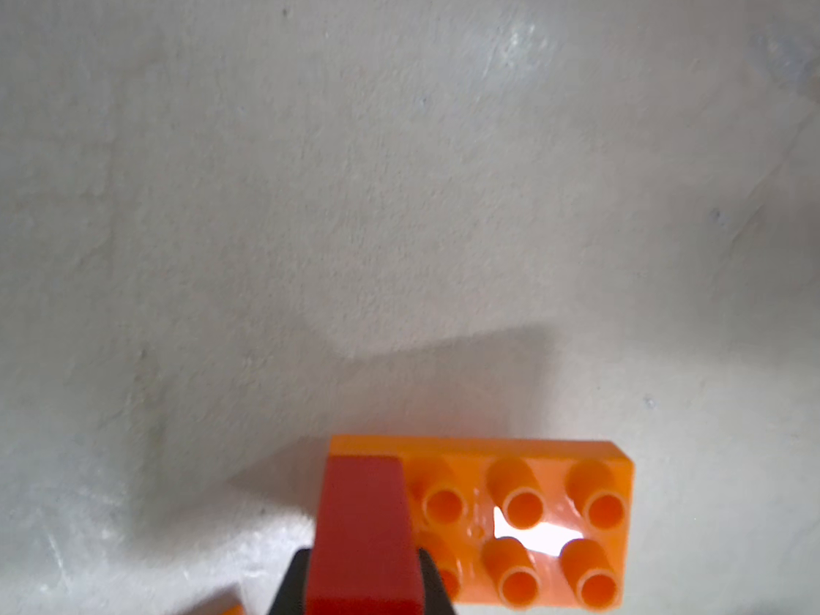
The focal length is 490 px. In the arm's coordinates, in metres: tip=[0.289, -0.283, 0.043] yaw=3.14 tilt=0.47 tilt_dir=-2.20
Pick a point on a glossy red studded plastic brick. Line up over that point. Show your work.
Glossy red studded plastic brick: pixel (363, 517)
Going straight down, the gripper lands at: (340, 512)
Error right in the picture ≈ -0.004 m
Error up in the picture ≈ 0.018 m
Picture right, in the arm's axes = (cos(yaw), sin(yaw)) = (cos(3.14), sin(3.14)) = (-1.000, 0.002)
Picture up, in the arm's axes = (-sin(yaw), cos(yaw)) = (-0.002, -1.000)
Move = error right × picture right + error up × picture up = -0.004 × (-1.000, 0.002) + 0.018 × (-0.002, -1.000) = (0.004, -0.018) m
New position = tip + move = (0.289, -0.283) + (0.004, -0.018) = (0.293, -0.301) m
Length of the move = √(0.004² + (-0.018)²) = 0.018 m
Lined up already (within 0.02 m)? 0.018 < 0.02, so yes
